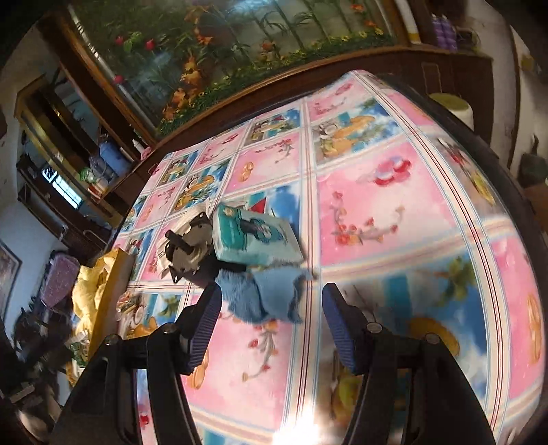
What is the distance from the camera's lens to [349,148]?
0.253 m

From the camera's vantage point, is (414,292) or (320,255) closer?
(414,292)

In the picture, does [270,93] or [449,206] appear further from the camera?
[270,93]

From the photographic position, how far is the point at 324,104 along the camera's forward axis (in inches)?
14.51

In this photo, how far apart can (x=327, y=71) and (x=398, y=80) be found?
739mm

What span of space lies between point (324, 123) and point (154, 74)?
1.344m

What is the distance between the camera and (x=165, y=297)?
0.251 metres

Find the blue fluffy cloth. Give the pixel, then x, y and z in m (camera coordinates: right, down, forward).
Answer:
(263,297), at (-0.006, 0.053, 0.165)

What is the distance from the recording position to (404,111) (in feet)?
0.712

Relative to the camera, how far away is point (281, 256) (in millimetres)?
176

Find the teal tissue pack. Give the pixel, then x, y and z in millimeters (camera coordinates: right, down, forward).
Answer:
[253,236], at (-14, 3, 170)

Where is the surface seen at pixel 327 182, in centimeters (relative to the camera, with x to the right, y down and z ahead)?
(6.6, -5.9, 24.0)

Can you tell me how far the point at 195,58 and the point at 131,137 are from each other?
0.854 metres

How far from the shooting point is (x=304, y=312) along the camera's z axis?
164 mm

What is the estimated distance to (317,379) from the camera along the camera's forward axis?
0.125 m

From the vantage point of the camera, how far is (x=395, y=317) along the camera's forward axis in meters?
0.124

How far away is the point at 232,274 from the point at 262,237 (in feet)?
0.136

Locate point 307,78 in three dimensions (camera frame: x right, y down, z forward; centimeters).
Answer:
(19.2, -83.1, 91.0)

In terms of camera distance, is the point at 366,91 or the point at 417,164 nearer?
the point at 417,164
